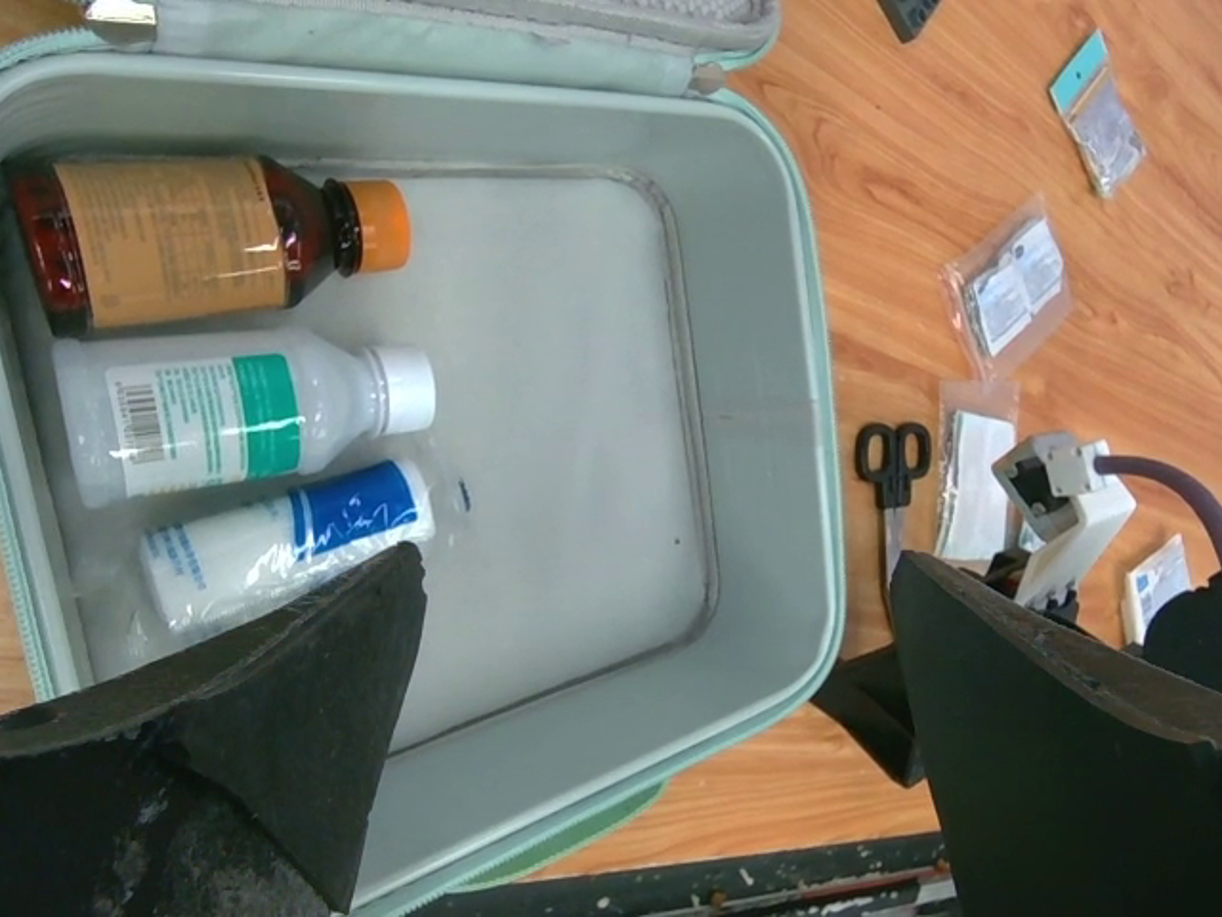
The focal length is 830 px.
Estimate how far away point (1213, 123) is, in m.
0.70
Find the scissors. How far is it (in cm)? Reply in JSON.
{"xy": [894, 472], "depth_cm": 46.2}
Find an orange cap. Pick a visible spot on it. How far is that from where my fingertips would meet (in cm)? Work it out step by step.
Where the fingertips would meet: pixel (656, 563), depth ≈ 14.9 cm
Orange cap: pixel (382, 209), depth ≈ 25.2 cm
Ahead = object depth - fingertip depth = 25.2 - 14.9 = 10.3 cm
Right of the fingertips ≈ -8.5 cm
Down from the fingertips ≈ -9.6 cm
Total distance = sqrt(ahead^2 + right^2 + down^2) = sqrt(10.3^2 + (-8.5)^2 + (-9.6)^2) = 16.4 cm
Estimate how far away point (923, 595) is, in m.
0.13
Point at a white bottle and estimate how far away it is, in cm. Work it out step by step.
Pixel: (235, 405)
Edge pixels: (65, 426), (431, 367)
Size in pixels = sqrt((431 - 65)^2 + (426 - 367)^2) = 371 px
Actual size ≈ 9.8 cm
Distance from the camera = focal length * actual size / size in pixels = 830 * 9.8 / 371 = 21.9 cm
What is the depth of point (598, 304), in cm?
34.0
